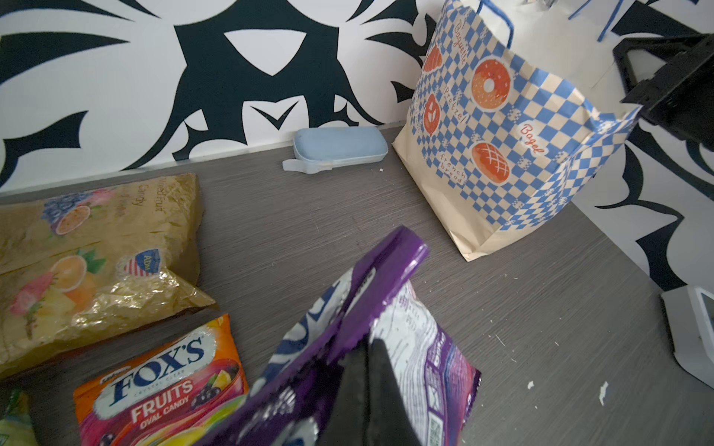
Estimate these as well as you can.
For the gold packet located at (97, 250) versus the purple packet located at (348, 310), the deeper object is the gold packet.
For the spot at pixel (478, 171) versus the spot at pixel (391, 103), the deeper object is the spot at pixel (391, 103).
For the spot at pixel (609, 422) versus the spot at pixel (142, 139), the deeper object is the spot at pixel (142, 139).
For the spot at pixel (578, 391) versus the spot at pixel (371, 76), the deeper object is the spot at pixel (371, 76).
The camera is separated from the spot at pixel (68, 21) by 27.3 centimeters.
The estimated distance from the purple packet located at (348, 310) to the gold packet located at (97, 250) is 31.2 centimeters.
